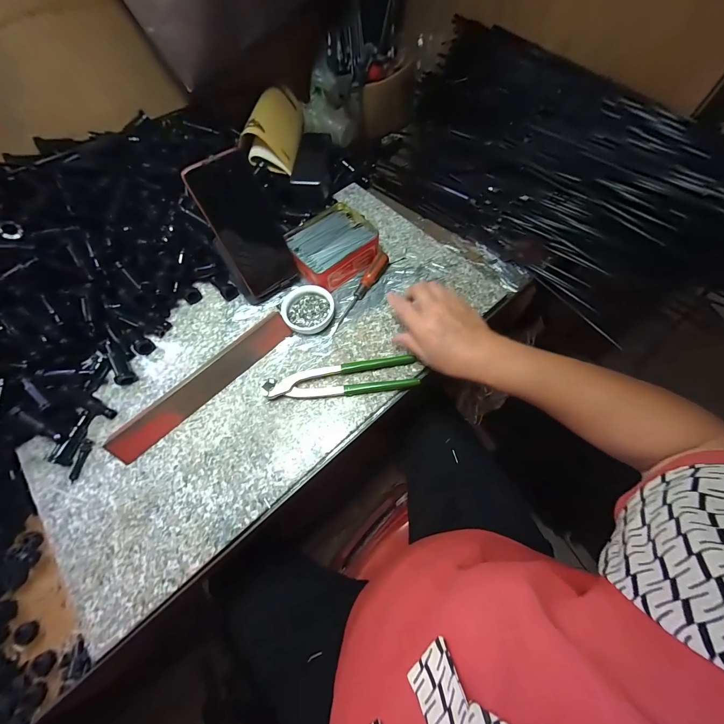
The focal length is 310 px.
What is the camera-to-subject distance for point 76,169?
1.469 ft

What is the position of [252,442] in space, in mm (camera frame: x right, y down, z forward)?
(-136, 100, 383)

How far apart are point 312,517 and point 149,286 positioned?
28.89 inches

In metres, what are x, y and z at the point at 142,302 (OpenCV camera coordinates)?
(-0.304, -0.082, 0.429)

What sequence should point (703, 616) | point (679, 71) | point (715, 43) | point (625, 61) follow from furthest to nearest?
point (625, 61), point (679, 71), point (715, 43), point (703, 616)

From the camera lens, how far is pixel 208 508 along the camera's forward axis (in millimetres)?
354

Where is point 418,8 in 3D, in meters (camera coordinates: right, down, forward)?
(0.110, -0.685, 0.600)

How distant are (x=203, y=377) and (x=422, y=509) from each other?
388mm

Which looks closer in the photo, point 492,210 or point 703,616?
point 703,616

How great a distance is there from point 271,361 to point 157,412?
0.151 metres

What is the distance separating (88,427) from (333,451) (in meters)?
0.323

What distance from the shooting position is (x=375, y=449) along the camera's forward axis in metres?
1.014

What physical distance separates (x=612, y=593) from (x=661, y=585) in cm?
3.2

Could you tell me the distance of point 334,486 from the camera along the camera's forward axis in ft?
3.126

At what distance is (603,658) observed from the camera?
0.168m

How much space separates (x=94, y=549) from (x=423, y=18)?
1007 millimetres

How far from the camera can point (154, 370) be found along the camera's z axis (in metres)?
0.435

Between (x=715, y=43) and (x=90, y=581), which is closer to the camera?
(x=90, y=581)

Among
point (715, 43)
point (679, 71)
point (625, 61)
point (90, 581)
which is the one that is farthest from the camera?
point (625, 61)

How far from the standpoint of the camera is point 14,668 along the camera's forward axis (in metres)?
0.324

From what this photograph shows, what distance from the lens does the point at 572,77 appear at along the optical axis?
471 millimetres

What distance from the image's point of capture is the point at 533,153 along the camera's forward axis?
1.612ft
